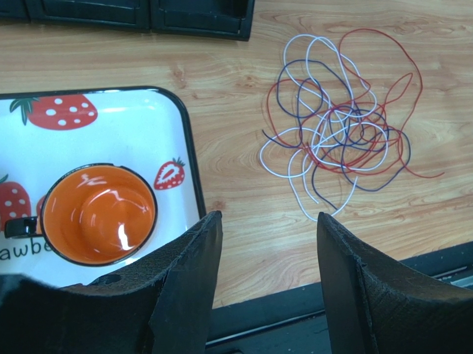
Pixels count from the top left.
Distance from the jaw tips to the strawberry-print tray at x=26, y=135 along the approach axis? Use millimeters. Leave out the unit. -> 169
My fingers vs the strawberry-print tray: how far apart, left to right? Use millimeters. Leave out the unit. Positive means right. -> -261
So is the cup at x=94, y=222 left of the fingers, or right of them? -> left
